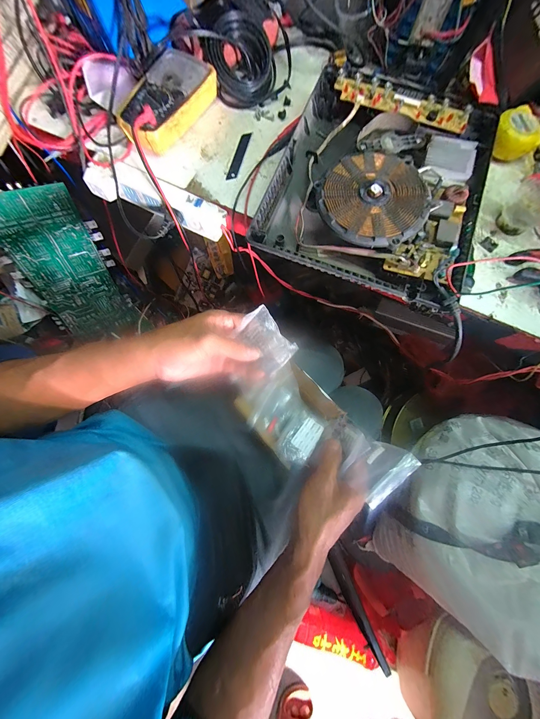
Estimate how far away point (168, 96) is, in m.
0.37
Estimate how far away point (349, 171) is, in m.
0.34
